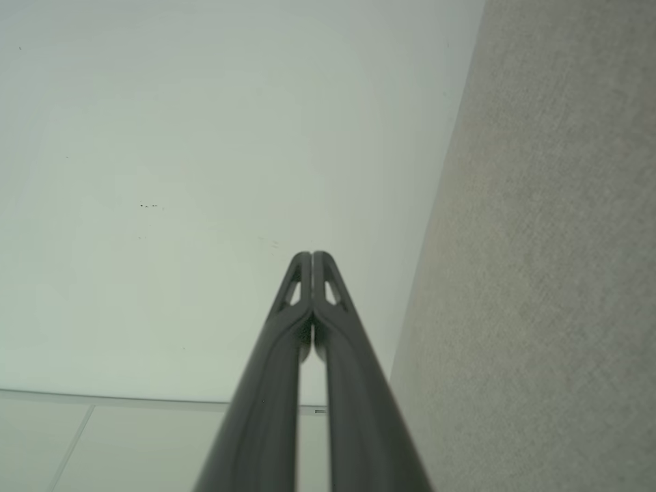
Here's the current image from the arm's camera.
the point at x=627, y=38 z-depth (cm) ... 15.3
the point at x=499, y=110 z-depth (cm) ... 26.8
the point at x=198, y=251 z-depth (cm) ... 72.9
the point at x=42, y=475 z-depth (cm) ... 71.1
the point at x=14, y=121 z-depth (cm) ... 55.3
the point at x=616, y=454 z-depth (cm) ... 15.8
